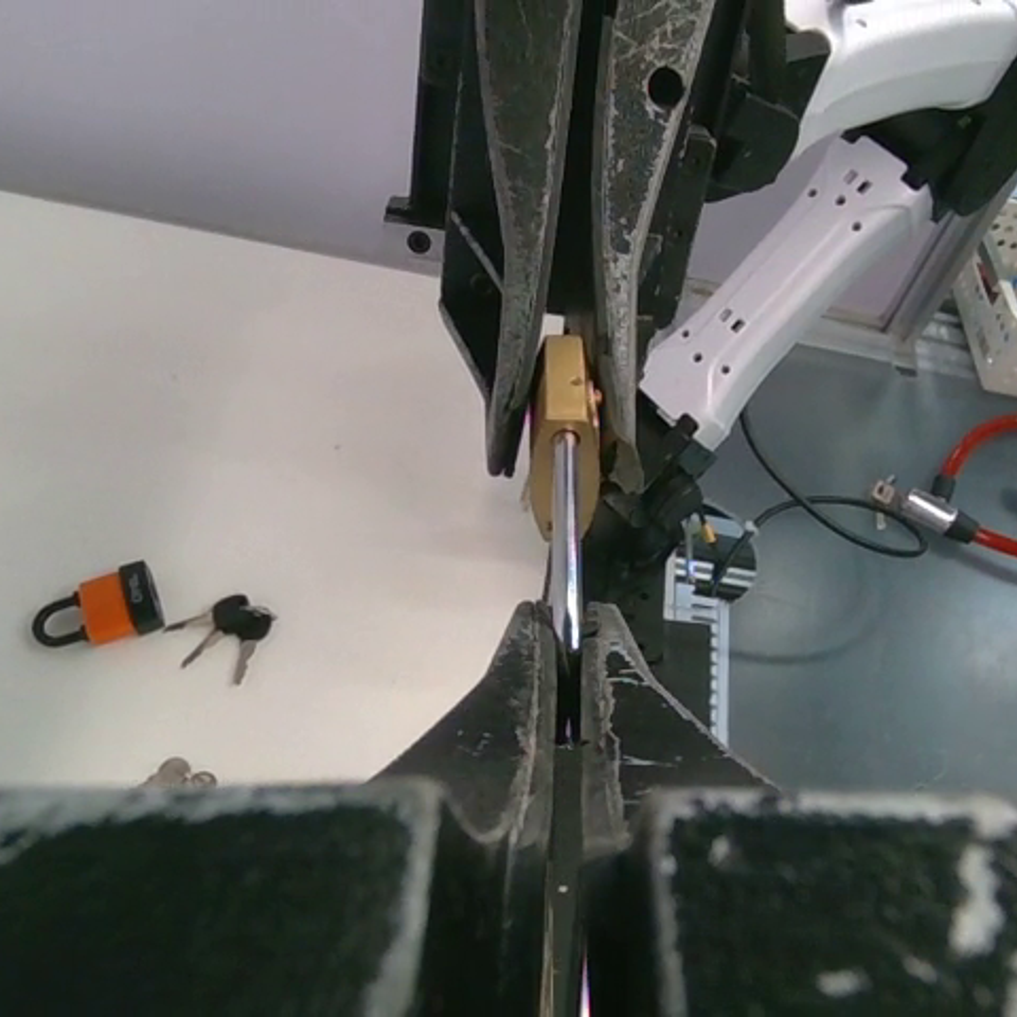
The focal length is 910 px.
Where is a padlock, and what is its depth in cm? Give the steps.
Position in the image: (113, 602)
Endpoints: (30, 629), (156, 593)
Apparent size = sqrt((156 - 30)^2 + (629 - 593)^2) = 131 px
Real size ≈ 7.7 cm
Distance = focal length * real size / apparent size = 910 * 7.7 / 131 = 53.5 cm
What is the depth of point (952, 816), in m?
0.034
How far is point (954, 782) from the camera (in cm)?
60.9
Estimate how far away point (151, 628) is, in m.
0.569
